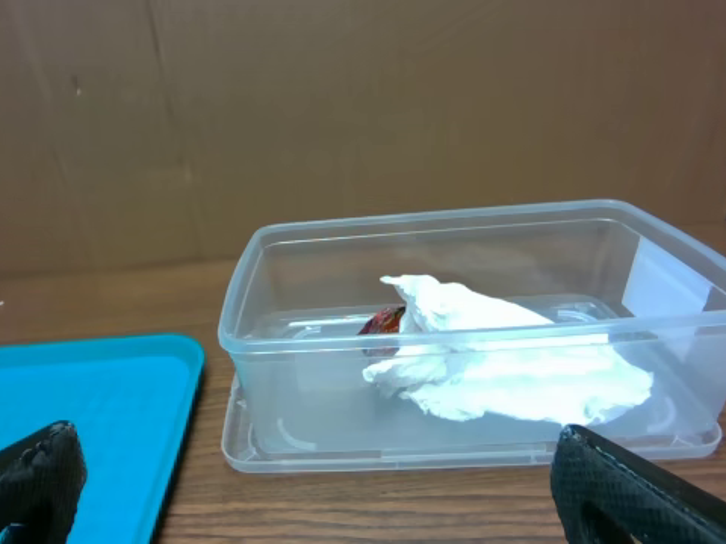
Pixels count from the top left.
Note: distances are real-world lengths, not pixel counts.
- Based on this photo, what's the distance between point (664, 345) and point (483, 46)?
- 38.1 centimeters
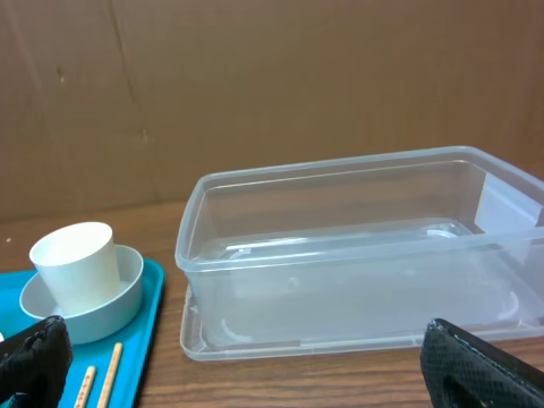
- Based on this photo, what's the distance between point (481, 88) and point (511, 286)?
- 40.2 centimeters
